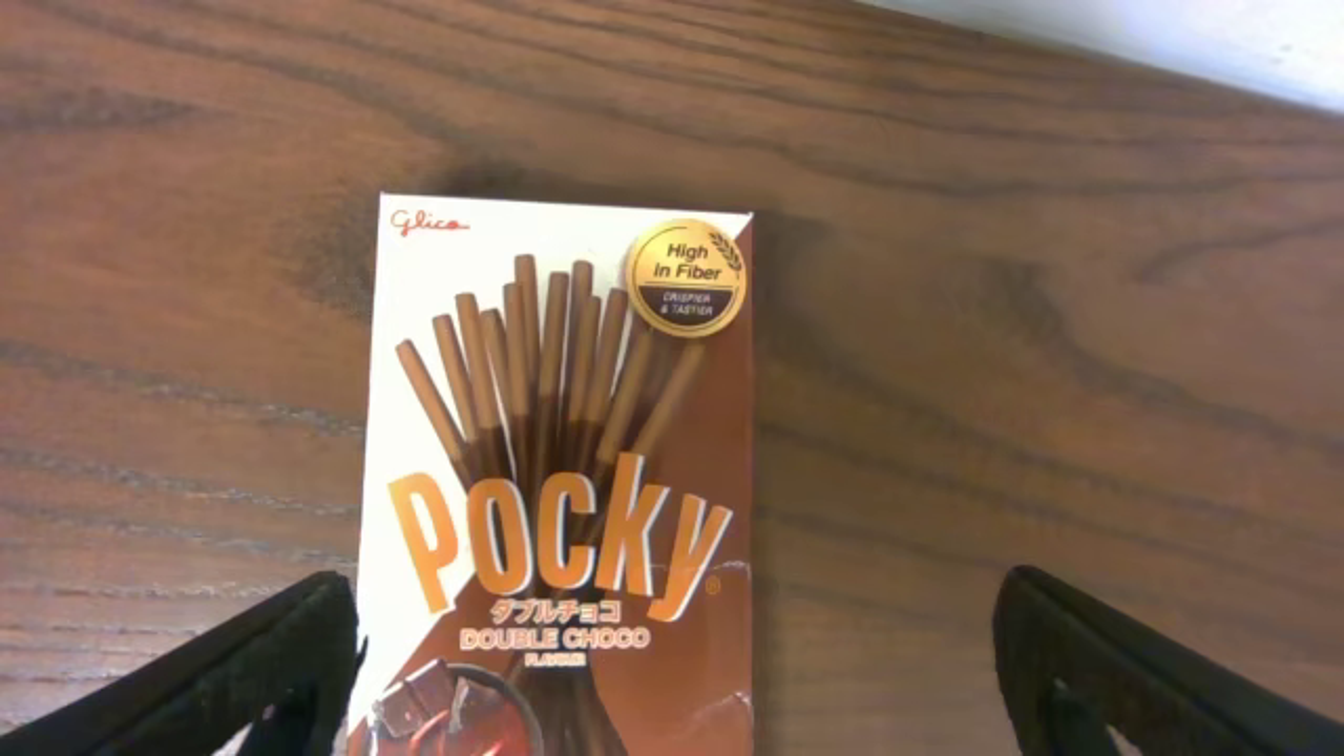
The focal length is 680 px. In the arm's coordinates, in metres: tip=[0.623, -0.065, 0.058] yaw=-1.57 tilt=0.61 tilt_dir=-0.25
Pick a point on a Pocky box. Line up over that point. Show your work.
Pocky box: at (559, 505)
Spot straight below the gripper: (632, 586)
Offset right in the picture ≈ -0.014 m
Offset up in the picture ≈ 0.016 m
Picture right, in the arm's axes = (cos(yaw), sin(yaw)) = (cos(-1.57), sin(-1.57)) = (0.001, -1.000)
Picture up, in the arm's axes = (-sin(yaw), cos(yaw)) = (1.000, 0.001)
Move = offset right · picture right + offset up · picture up = -0.014 · (0.001, -1.000) + 0.016 · (1.000, 0.001) = (0.016, 0.014) m
New position = tip + move = (0.623, -0.065) + (0.016, 0.014) = (0.639, -0.051) m
Distance to move = √(0.016² + 0.014²) = 0.021 m
Lined up before the move (within 0.02 m)? 0.021 ≥ 0.02, so no
